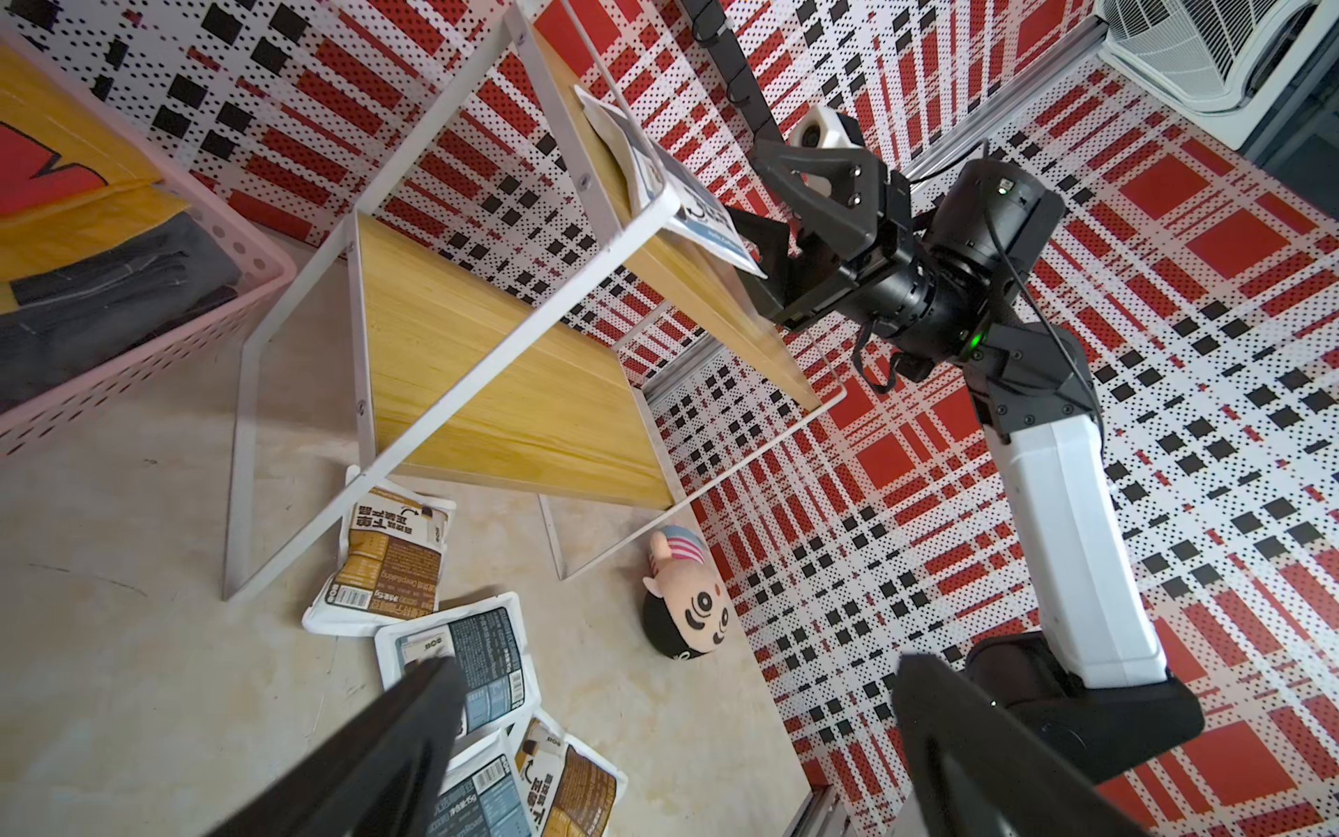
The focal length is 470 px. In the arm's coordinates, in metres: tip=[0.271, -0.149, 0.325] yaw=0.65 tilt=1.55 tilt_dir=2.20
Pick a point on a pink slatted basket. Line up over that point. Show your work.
Pink slatted basket: pixel (127, 367)
Going straight down, the gripper lands: below the image
Offset right in the image ≈ -0.196 m
Offset up in the image ≈ 0.188 m
Image right, in the arm's axes = (cos(yaw), sin(yaw)) = (cos(0.65), sin(0.65)) = (0.796, 0.605)
Image up, in the arm's axes = (-sin(yaw), cos(yaw)) = (-0.605, 0.796)
Move = offset right * image right + offset up * image up = -0.196 * (0.796, 0.605) + 0.188 * (-0.605, 0.796) = (-0.270, 0.031) m
Target = tip + move = (0.271, -0.149) + (-0.270, 0.031) = (0.001, -0.118) m
Length of the move = sqrt((-0.270)^2 + 0.031^2) = 0.272 m
Lined up to begin with (within 0.02 m)? 0.272 >= 0.02, so no
